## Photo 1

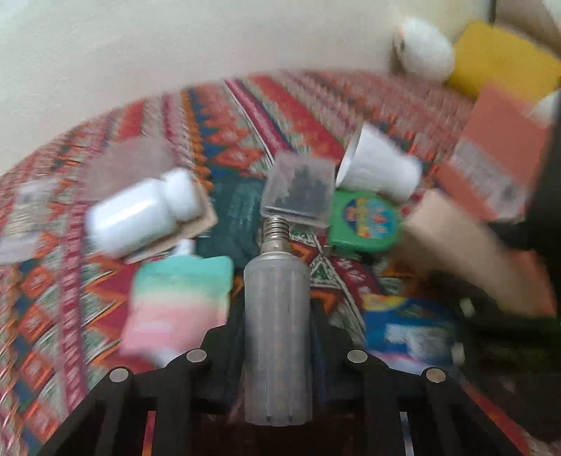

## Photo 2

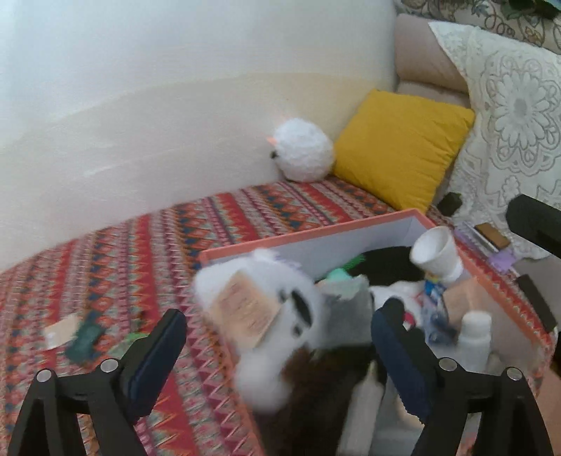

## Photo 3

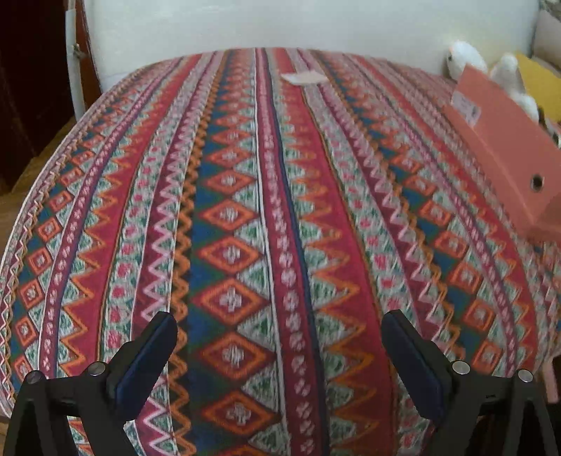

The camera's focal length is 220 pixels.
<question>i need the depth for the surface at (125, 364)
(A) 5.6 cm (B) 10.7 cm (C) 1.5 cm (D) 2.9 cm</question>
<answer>(A)</answer>
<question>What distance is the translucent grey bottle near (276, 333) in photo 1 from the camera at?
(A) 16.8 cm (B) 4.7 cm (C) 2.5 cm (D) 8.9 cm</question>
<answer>(D)</answer>
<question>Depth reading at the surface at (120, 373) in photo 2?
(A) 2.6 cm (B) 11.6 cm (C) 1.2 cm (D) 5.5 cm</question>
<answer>(D)</answer>
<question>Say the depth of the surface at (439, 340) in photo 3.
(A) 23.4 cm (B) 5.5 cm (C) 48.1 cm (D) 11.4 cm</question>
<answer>(D)</answer>
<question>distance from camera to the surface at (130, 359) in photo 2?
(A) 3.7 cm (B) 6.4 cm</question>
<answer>(B)</answer>
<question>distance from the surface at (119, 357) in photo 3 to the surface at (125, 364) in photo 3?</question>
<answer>0.6 cm</answer>
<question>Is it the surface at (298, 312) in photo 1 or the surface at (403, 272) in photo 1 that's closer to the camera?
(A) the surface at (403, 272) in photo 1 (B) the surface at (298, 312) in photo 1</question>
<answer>(B)</answer>
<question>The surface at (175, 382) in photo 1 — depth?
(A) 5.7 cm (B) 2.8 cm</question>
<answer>(A)</answer>
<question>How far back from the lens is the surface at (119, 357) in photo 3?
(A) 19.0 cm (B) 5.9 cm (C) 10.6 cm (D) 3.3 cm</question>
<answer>(B)</answer>
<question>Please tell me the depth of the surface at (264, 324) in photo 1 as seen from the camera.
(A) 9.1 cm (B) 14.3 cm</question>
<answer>(A)</answer>
